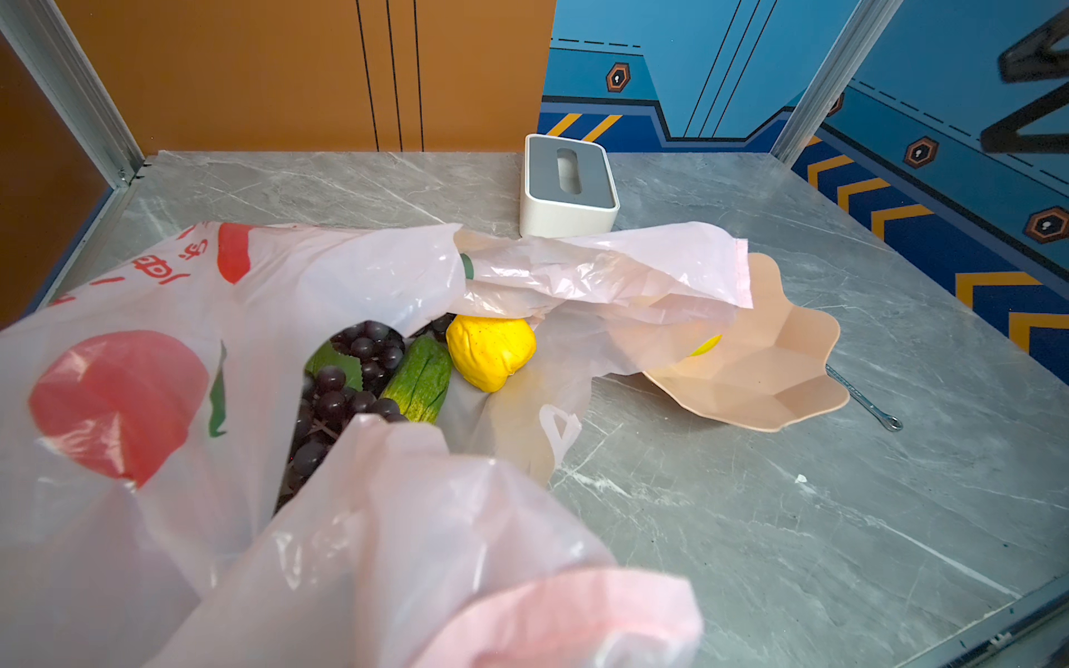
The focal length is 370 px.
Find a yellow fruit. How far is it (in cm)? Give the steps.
Position in the image: (491, 344)
Endpoints: (459, 371), (511, 319)
Size in pixels = √((511 − 459)² + (371 − 319)²) = 74 px
Actual size ≈ 5.5 cm
Depth = focal length × actual size / size in pixels = 370 × 5.5 / 74 = 27.5 cm
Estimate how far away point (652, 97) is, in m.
0.697
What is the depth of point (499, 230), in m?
0.511
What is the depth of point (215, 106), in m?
0.515
